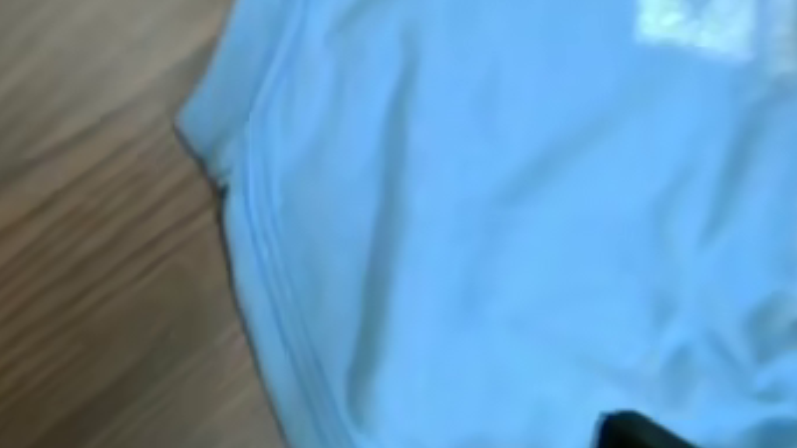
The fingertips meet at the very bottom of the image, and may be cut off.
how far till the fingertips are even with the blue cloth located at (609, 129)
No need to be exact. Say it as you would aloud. Seven inches.
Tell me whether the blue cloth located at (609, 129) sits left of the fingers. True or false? False.
